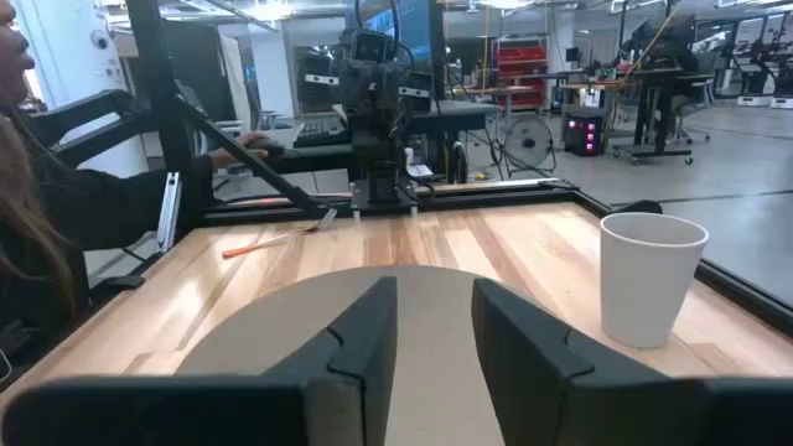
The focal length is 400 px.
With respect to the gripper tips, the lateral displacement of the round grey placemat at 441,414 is 2.3 centimetres right.
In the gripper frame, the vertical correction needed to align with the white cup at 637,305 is 13.5 centimetres down.
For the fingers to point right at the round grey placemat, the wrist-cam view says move down.
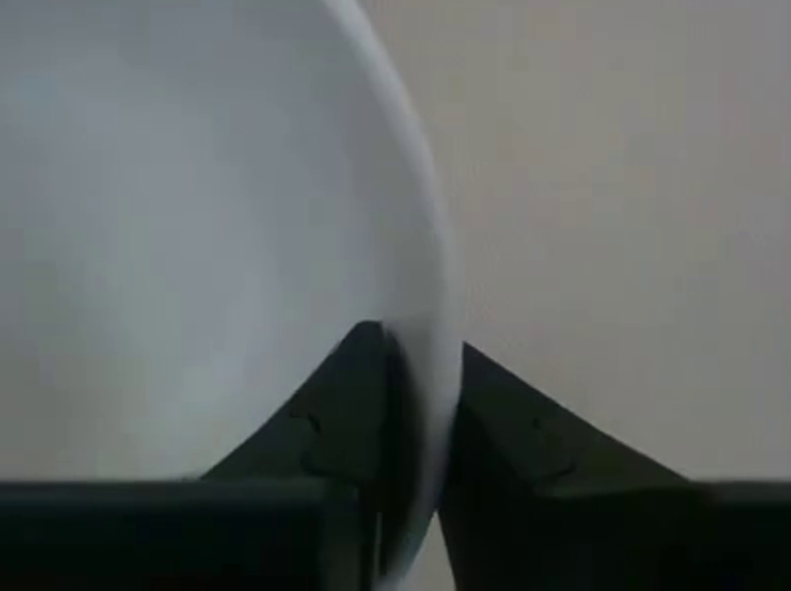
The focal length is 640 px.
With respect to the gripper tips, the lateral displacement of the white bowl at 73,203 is 7.4 centimetres left.
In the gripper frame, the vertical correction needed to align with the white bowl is 1.0 centimetres up.
